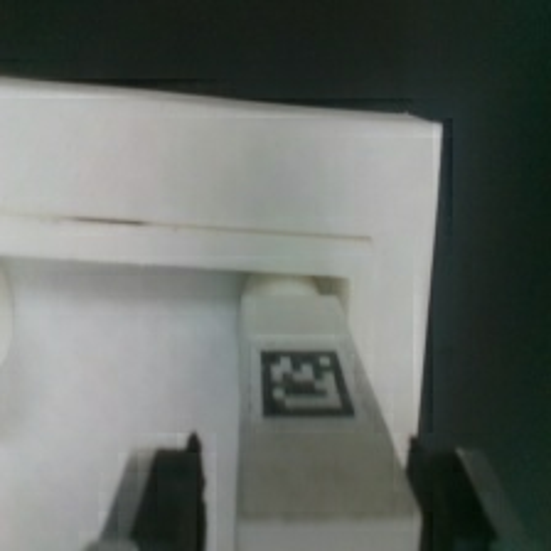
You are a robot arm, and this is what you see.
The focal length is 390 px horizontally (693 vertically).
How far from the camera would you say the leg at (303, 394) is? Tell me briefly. I'd say 8.8 centimeters.
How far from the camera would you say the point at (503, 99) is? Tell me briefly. I'd say 14.8 centimeters.
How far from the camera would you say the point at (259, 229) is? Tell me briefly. I'd say 12.0 centimeters.
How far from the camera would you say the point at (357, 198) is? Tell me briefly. I'd say 12.0 centimeters.
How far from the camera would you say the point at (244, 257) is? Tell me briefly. I'd say 12.1 centimeters.
